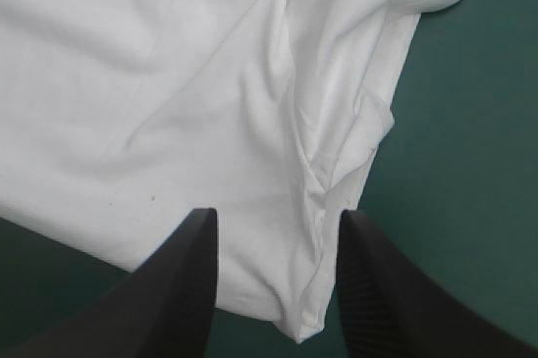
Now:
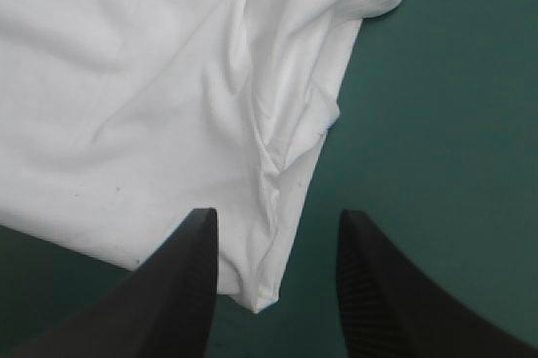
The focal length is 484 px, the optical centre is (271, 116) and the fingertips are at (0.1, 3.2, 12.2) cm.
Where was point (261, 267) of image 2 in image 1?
[305, 294]
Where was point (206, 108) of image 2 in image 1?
[244, 115]
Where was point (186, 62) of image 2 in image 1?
[223, 63]
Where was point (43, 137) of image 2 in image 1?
[75, 141]
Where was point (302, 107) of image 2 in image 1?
[351, 119]
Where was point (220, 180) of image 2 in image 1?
[259, 196]
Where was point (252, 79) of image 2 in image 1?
[295, 86]
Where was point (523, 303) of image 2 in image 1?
out of view
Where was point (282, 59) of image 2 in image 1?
[328, 64]
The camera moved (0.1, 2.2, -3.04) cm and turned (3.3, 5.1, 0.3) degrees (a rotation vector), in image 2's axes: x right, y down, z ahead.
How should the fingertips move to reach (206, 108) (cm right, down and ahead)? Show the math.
Match in image 1: (244, 115)
Lens distortion: small
With the camera's turn undone = (244, 115) rotated by (-3.3, -5.1, -0.3) degrees = (200, 143)
Parallax in y = 143 − 108 = 35 px
Pixels from centre = 143 − 116 = 27 px
Depth = (focal length × move down − pixels from centre × move ahead) / parallax = (484 × 2.2 − 27 × (-3.04)) / 35 = (1064.8 − (-82.08)) / 35 = 1146.88 / 35 = 32.8 cm
Right of the camera = (x − centre x) × depth / focal length = (206 − 271) × 32.8 / 484 = -4.4 cm
Down from the camera = (y − centre y) × depth / focal length = (108 − 116) × 32.8 / 484 = -0.5 cm
Offset = (right, down, depth) − fingertips = (-4.4, -0.5, 32.8) − (0.1, 3.2, 12.2) = (-4.5, -3.7, 20.6) cm
Would the fingertips close on that exact spot? no
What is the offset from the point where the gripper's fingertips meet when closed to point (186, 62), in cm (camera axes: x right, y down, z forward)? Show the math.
Match in image 1: (223, 63)
Lens distortion: small
With the camera's turn undone = (223, 63) rotated by (-3.3, -5.1, -0.3) degrees = (179, 91)
Parallax in y = 91 − 62 = 29 px
Pixels from centre = 91 − 116 = -25 px
Depth = (focal length × move down − pixels from centre × move ahead) / parallax = (484 × 2.2 − (-25) × (-3.04)) / 29 = (1064.8 − 76) / 29 = 988.8 / 29 = 34.1 cm
Right of the camera = (x − centre x) × depth / focal length = (186 − 271) × 34.1 / 484 = -6.0 cm
Down from the camera = (y − centre y) × depth / focal length = (62 − 116) × 34.1 / 484 = -3.8 cm
Offset = (right, down, depth) − fingertips = (-6.0, -3.8, 34.1) − (0.1, 3.2, 12.2) = (-6.1, -7.0, 21.9) cm
Would the fingertips close on that exact spot? no
